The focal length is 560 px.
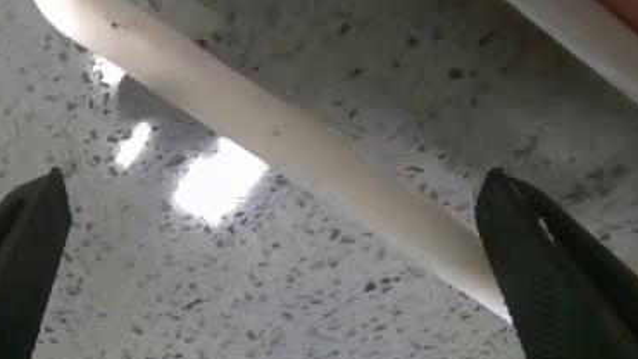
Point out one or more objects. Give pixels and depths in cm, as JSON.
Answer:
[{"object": "handle bar", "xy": [266, 119], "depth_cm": 11.0}]

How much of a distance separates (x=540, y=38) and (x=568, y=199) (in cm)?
4.6

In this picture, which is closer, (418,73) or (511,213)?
(511,213)

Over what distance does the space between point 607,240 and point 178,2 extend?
0.444 ft

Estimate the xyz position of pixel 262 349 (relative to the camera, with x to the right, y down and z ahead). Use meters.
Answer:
(-0.019, 0.057, 0.185)

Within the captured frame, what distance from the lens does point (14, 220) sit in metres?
0.096

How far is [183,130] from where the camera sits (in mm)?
151

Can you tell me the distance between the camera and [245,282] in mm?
172

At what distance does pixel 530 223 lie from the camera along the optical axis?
10.0 cm

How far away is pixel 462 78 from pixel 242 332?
4.00 inches

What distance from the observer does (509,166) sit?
0.160m

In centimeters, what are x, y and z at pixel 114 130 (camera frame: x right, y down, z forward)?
(-5.6, -1.4, 14.9)

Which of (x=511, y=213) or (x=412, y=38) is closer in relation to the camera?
(x=511, y=213)

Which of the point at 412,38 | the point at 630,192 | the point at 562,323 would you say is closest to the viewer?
the point at 562,323

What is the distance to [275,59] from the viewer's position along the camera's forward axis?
14.4cm

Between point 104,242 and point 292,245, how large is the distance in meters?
0.058

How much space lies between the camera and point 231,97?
10.8 centimetres

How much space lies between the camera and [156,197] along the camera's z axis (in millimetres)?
158
